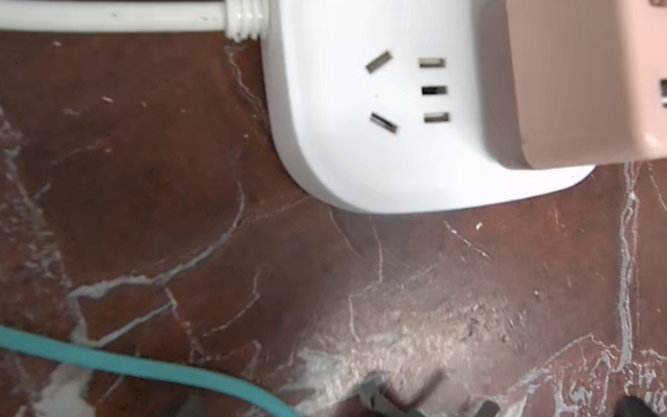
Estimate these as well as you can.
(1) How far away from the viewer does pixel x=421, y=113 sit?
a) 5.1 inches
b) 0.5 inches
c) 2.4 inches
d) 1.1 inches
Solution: a
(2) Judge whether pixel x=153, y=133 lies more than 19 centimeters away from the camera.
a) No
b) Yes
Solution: a
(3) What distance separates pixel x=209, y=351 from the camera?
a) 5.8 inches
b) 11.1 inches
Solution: a
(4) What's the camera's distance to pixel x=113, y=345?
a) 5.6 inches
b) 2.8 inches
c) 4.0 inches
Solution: a
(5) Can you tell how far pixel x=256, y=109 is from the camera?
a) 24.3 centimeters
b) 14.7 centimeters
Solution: b
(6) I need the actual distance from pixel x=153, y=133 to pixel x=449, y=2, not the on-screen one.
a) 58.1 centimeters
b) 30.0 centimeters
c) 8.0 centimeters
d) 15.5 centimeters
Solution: c
